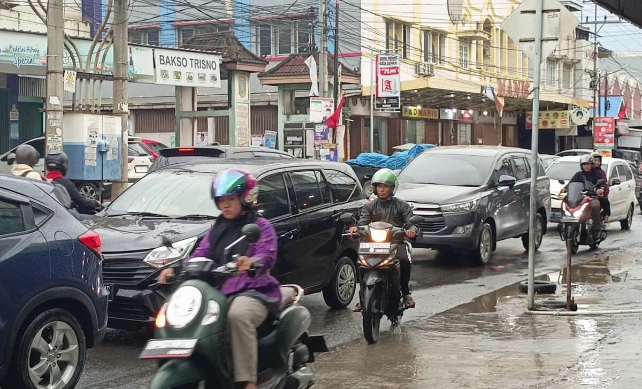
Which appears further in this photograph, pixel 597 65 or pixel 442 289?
pixel 597 65

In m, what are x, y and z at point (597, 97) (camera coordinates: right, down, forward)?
(20.01, -7.01, 60.78)

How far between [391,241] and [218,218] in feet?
9.64

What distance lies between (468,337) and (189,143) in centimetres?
2414

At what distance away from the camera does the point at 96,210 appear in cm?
989

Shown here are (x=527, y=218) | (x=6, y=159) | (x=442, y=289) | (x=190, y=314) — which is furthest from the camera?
(x=6, y=159)

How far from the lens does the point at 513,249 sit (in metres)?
15.7

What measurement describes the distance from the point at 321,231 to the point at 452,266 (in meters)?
4.84

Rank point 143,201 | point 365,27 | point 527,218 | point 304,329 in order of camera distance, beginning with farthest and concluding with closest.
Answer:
point 365,27 → point 527,218 → point 143,201 → point 304,329

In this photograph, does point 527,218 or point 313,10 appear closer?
point 527,218

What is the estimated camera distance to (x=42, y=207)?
6043mm

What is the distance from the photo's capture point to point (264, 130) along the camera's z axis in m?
36.9

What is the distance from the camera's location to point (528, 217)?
1473cm

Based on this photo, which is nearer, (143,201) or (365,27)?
(143,201)

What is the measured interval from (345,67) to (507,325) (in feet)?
91.7

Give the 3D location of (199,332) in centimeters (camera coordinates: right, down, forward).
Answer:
(-62, 71, 430)

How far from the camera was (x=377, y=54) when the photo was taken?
117 ft

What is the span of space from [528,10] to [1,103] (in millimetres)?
22602

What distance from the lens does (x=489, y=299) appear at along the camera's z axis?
10305 millimetres

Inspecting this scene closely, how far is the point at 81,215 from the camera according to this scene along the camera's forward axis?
28.5 ft

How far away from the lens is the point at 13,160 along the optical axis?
21.9m

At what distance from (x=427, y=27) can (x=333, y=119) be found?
56.9 feet

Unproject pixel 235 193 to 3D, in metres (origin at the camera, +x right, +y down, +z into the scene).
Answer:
(-0.50, -0.01, 4.93)
